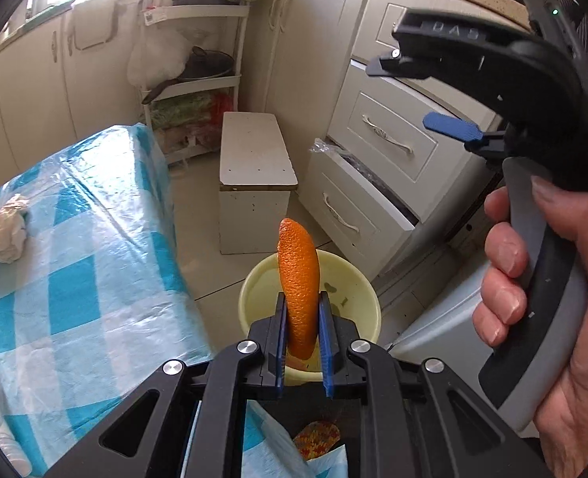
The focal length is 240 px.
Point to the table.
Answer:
(83, 277)

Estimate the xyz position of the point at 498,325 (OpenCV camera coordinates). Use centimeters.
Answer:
(9.0, 3.8, 7.4)

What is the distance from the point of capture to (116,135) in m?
0.241

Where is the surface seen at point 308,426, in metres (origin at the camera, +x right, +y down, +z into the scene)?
(0.028, 0.391, 0.397)

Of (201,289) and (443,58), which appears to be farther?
(201,289)

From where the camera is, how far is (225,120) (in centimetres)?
63.8

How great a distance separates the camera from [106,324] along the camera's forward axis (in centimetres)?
12.1

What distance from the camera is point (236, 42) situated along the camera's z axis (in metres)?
0.689

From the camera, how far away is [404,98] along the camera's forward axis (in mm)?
371

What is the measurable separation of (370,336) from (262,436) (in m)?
0.264

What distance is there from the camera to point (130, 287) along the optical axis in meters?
0.141

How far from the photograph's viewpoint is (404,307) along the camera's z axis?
680 millimetres

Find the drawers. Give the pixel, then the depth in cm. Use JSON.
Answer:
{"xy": [380, 160], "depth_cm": 48.1}

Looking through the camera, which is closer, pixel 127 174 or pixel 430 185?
pixel 127 174

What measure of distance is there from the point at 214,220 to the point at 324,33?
2.069 feet

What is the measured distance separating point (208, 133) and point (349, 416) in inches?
40.27

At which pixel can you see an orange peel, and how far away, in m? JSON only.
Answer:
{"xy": [298, 286], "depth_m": 0.110}

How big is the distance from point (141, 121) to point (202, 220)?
531 millimetres

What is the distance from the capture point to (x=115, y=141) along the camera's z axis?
0.767 ft

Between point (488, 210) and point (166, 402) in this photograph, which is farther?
point (488, 210)
